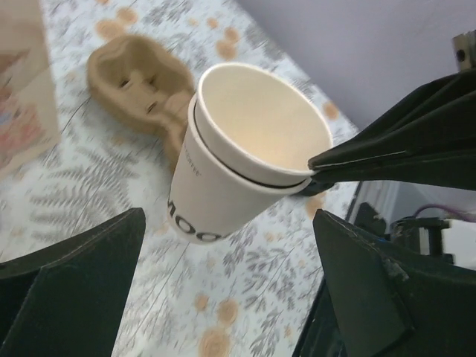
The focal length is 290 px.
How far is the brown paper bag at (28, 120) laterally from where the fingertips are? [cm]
17.5 left
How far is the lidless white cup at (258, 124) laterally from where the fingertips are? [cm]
2.0 right
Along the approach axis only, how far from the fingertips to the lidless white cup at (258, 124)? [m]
0.084
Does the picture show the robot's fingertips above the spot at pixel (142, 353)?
yes
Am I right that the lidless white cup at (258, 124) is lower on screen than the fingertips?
no
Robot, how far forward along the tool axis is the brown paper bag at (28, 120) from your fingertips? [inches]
4.6
